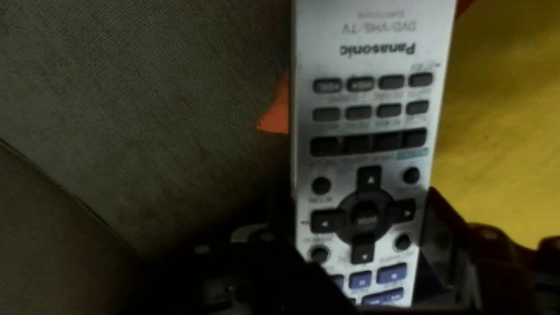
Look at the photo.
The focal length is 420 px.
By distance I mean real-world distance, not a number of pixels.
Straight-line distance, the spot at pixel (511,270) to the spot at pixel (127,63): thirty-eight centimetres.
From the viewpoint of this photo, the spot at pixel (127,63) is forty-one centimetres away.
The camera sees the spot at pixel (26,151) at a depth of forty-six centimetres.
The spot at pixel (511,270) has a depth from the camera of ten centimetres.
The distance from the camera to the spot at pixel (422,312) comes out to ten centimetres.
